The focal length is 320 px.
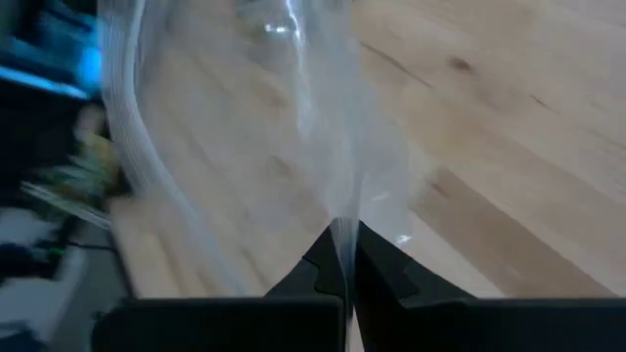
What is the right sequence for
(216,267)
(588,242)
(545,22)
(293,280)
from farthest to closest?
(216,267) → (545,22) → (588,242) → (293,280)

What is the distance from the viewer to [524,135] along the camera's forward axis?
218 mm

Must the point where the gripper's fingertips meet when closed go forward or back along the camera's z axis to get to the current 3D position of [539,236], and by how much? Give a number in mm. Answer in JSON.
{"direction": "forward", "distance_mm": 98}

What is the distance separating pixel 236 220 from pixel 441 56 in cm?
27.9

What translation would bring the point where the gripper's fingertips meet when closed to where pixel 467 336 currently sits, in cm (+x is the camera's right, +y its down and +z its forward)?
(0.7, 0.0, -7.2)

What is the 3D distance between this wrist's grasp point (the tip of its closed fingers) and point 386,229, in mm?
168

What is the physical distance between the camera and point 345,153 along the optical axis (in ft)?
0.996

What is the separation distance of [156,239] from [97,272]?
7.486 ft

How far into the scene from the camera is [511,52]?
0.748 ft

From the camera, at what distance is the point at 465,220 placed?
0.234 meters

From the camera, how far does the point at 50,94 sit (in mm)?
516

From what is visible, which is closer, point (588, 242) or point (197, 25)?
point (588, 242)

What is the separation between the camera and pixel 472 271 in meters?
0.228

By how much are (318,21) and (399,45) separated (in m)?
0.105

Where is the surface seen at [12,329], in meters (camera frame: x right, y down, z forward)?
(-1.599, 0.787, 1.642)

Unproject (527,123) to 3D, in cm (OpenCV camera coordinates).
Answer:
(14.4, -3.8, 21.7)

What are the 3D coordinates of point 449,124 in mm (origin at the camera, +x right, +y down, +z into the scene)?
(102, -42, 248)

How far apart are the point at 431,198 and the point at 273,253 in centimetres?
17.8

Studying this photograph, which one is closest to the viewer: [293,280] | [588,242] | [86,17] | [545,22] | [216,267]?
[293,280]

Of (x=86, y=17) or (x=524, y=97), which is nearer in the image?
(x=524, y=97)

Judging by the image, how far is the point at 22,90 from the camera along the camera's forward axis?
1.628ft

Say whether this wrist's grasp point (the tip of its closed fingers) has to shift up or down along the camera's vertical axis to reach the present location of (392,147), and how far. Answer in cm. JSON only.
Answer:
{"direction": "up", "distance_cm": 4.5}

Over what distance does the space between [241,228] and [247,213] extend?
2.0 cm

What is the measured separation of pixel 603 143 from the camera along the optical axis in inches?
7.61

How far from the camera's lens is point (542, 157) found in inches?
8.29

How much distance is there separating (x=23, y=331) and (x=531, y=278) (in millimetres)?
2324

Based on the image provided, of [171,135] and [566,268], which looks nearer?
[566,268]
